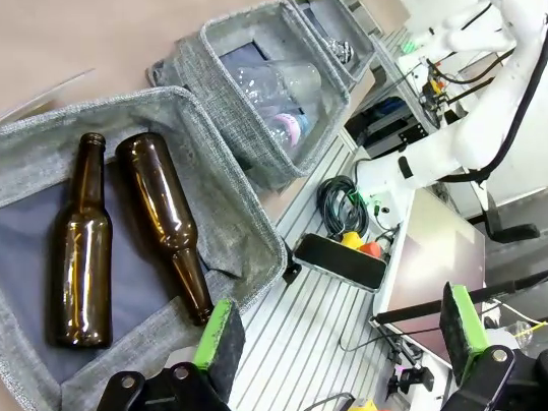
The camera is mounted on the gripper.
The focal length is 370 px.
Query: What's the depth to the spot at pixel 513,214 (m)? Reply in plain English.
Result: In this image, the depth of the spot at pixel 513,214 is roughly 3.009m.
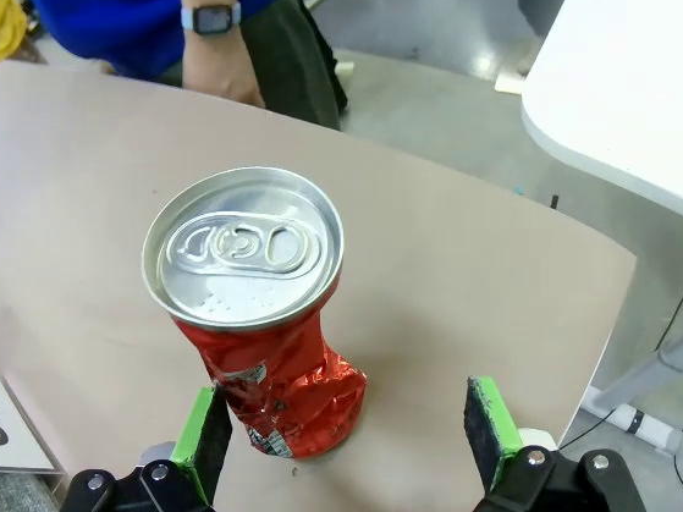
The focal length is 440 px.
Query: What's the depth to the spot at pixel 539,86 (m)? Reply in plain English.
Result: In this image, the depth of the spot at pixel 539,86 is roughly 0.270m.
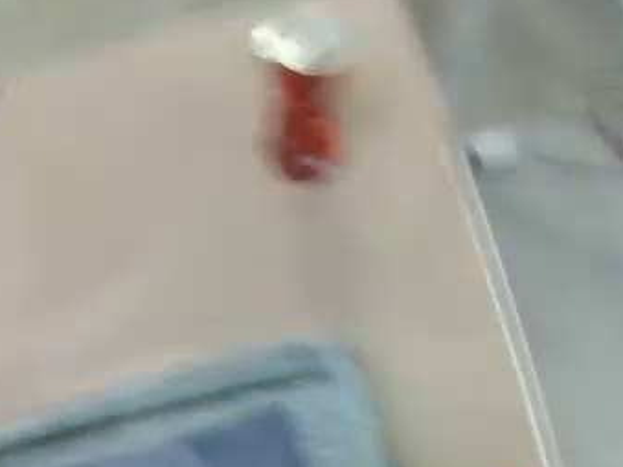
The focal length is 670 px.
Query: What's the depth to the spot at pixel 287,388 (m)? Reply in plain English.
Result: In this image, the depth of the spot at pixel 287,388 is roughly 0.416m.
